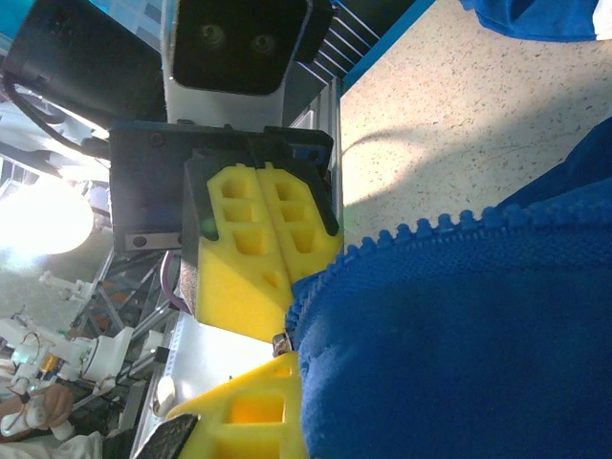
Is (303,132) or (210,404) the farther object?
(303,132)

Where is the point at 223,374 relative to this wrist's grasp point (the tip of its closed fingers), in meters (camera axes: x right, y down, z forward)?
(-0.119, 0.163, 0.430)

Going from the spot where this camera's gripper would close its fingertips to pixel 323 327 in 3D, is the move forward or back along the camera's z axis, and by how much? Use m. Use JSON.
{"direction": "back", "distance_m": 0.033}

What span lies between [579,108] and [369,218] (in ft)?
0.650

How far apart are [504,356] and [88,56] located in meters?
0.212

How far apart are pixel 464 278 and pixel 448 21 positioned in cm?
46.3

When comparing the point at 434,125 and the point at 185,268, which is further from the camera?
the point at 434,125

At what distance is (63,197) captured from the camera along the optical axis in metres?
0.649

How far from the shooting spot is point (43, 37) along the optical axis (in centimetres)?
16.9

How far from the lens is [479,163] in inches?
11.87

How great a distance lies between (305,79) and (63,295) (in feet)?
9.703

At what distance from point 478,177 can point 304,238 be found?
22.0 cm

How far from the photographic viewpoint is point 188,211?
0.420 feet

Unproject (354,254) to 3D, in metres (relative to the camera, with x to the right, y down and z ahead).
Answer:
(0.008, 0.004, 0.064)

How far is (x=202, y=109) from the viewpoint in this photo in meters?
0.157

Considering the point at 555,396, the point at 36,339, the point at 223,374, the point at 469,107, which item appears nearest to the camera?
the point at 555,396

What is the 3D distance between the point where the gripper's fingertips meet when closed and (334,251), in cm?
4.8

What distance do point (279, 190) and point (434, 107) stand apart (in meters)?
0.296

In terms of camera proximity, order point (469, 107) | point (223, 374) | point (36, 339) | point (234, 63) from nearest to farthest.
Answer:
point (234, 63)
point (469, 107)
point (223, 374)
point (36, 339)

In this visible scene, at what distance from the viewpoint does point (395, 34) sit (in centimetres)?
53.9

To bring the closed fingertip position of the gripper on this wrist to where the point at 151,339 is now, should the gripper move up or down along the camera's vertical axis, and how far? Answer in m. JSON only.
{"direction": "down", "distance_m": 0.207}

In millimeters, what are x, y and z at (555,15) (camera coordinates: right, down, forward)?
(184, -162, 276)

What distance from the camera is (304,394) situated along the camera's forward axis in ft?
0.182

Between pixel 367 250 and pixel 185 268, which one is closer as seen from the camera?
pixel 367 250

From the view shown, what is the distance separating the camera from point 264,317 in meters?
0.113

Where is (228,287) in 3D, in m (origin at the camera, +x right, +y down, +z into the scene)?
(-0.024, 0.017, 0.115)

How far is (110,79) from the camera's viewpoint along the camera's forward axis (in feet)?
0.613
